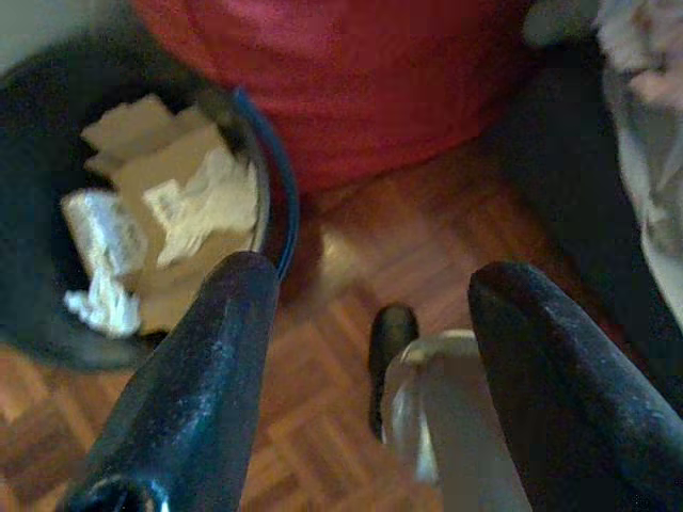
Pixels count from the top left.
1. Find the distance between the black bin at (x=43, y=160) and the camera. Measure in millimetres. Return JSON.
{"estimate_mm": 452}
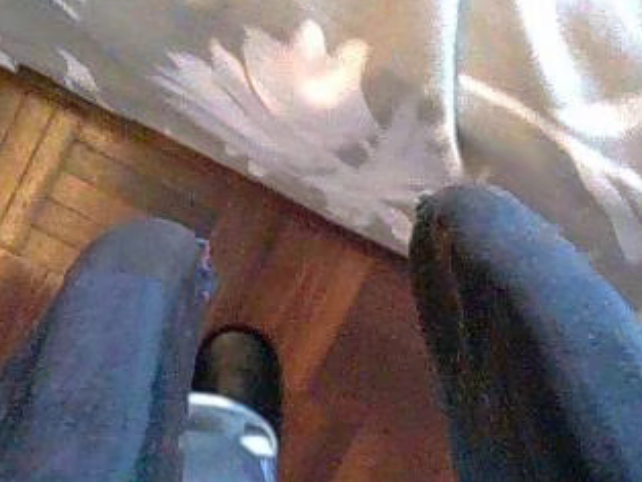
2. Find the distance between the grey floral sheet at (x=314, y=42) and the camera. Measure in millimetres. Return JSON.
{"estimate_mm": 265}
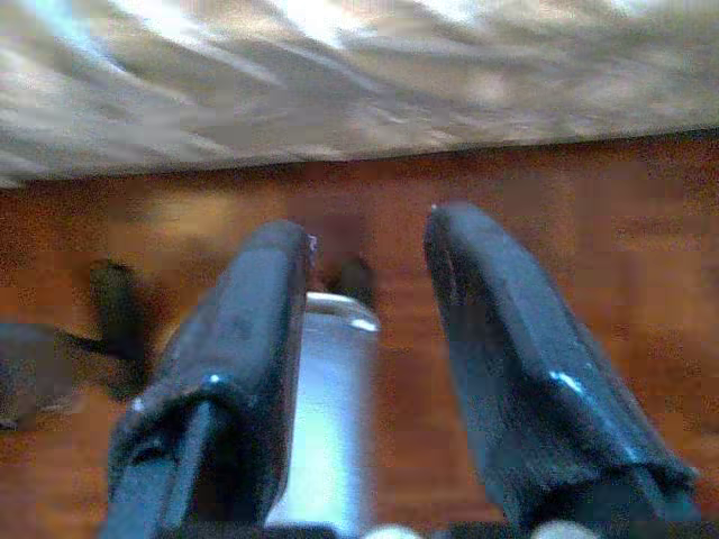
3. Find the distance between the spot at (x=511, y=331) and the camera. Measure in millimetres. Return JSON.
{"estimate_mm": 60}
